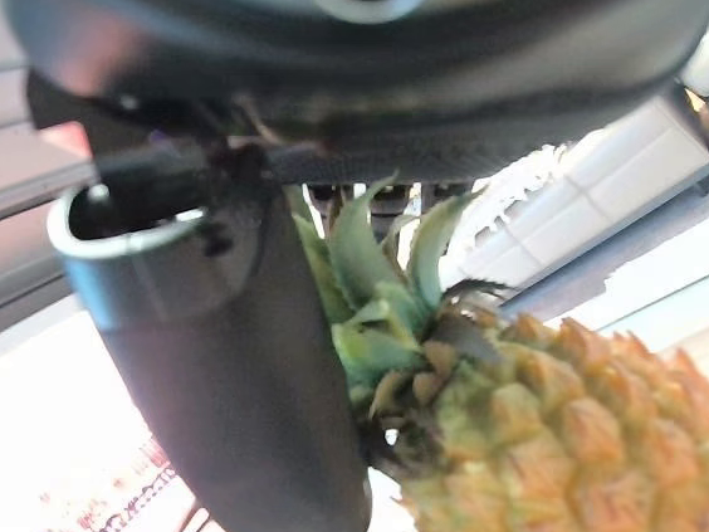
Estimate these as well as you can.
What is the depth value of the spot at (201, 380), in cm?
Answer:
6.1 centimetres
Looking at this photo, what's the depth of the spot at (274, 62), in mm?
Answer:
46 millimetres
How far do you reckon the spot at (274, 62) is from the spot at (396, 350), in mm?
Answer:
66 millimetres
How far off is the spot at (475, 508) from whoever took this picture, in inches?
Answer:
3.1 inches
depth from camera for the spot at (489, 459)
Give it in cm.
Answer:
8.2 centimetres
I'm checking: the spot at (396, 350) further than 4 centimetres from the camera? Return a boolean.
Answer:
True
